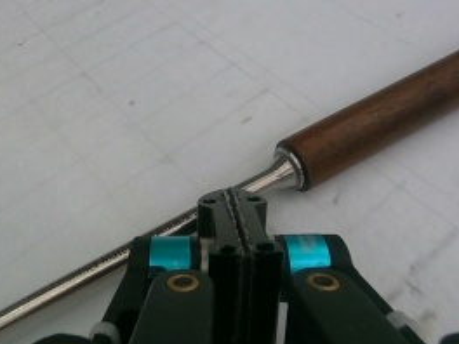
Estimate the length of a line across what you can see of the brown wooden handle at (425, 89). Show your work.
True span ≈ 1.5 cm
Endpoints: (417, 74), (439, 114)
Apparent span = √((439 - 417)² + (114 - 74)²) = 46 px
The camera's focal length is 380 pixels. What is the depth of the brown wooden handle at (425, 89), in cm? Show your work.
Depth = focal length × true span / apparent span = 380 × 1.5 / 46 = 12.4 cm
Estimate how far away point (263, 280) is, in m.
0.074
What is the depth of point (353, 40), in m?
0.148
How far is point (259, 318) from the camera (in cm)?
7.7
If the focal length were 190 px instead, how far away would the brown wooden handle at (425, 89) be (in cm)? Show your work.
Depth = focal length × true span / apparent span = 190 × 1.5 / 46 = 6.2 cm
